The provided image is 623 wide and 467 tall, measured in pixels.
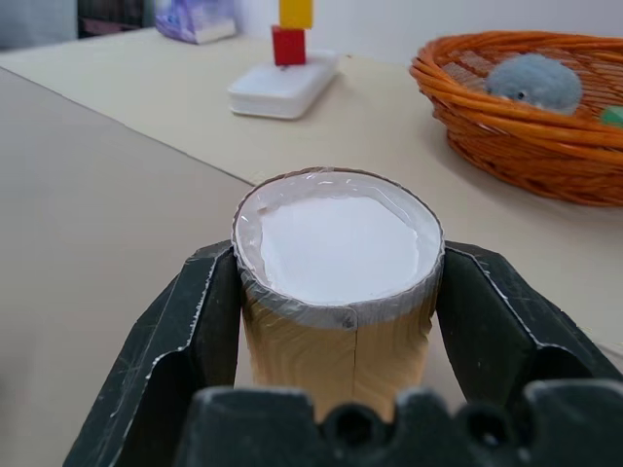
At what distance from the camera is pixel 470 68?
0.393 metres

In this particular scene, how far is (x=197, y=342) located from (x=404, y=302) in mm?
43

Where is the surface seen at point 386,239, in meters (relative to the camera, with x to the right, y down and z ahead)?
(0.020, 0.002, 0.097)

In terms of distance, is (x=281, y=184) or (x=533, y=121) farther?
(x=533, y=121)

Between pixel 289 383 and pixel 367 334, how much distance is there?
1.06 inches

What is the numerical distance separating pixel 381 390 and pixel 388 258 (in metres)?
0.032

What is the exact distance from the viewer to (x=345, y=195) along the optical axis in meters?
0.114

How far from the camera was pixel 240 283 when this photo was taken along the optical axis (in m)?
0.093

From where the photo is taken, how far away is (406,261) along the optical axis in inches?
3.50

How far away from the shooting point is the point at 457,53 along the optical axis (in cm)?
38.3

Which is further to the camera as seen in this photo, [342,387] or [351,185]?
[351,185]

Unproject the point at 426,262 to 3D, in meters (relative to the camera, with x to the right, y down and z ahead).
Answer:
(0.027, 0.007, 0.087)

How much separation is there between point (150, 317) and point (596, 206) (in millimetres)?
322

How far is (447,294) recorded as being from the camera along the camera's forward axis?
0.092m

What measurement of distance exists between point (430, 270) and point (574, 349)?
0.031 metres

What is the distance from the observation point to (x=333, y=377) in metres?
0.088

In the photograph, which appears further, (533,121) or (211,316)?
(533,121)

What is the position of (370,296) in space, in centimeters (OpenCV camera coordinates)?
(1.3, 1.4, 7.9)

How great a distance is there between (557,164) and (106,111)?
1.425ft

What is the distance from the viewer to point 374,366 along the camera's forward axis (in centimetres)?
8.7

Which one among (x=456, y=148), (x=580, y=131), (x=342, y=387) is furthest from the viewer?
(x=456, y=148)

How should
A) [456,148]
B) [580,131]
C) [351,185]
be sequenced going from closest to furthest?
[351,185], [580,131], [456,148]

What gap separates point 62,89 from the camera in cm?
48.1
